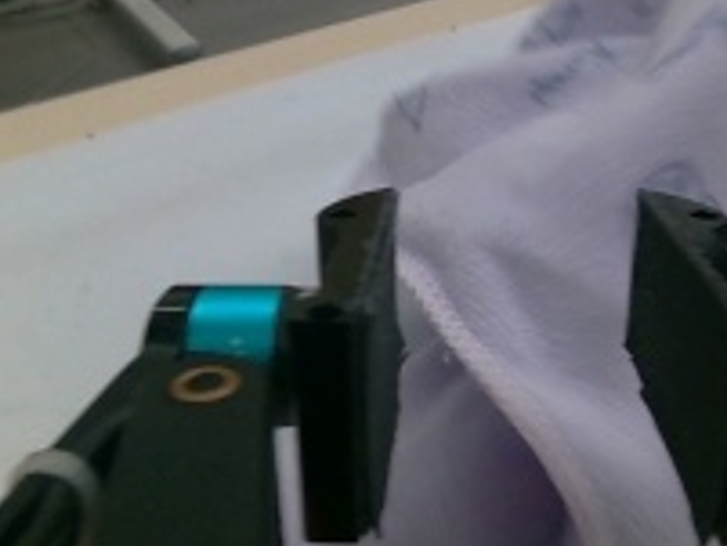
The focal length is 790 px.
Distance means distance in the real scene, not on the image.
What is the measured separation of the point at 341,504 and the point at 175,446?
0.02 meters

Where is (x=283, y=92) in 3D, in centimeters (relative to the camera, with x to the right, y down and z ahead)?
(-3.7, -8.6, 37.3)

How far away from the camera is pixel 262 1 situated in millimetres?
2002

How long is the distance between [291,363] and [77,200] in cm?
25.8

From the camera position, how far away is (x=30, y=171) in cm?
32.3

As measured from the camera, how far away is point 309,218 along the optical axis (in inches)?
11.87

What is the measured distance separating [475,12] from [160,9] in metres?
1.67

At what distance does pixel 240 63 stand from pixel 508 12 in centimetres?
16.5

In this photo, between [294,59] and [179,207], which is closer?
[179,207]

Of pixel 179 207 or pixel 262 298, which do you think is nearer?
pixel 262 298

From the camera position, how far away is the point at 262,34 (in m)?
1.87

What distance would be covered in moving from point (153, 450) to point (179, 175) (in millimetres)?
271

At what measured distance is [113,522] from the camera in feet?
0.19

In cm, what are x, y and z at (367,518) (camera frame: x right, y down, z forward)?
(0.1, 2.3, 7.6)

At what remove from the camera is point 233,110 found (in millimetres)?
361

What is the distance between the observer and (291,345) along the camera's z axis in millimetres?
74

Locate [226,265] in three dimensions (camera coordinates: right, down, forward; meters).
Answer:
(-0.047, -0.003, 0.282)

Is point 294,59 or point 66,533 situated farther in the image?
point 294,59

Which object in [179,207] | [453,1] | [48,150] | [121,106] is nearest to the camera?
[179,207]

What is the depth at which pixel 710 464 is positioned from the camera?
2.97 inches

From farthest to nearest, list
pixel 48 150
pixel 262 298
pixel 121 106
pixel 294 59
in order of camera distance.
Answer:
pixel 294 59, pixel 121 106, pixel 48 150, pixel 262 298

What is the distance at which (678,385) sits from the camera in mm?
84
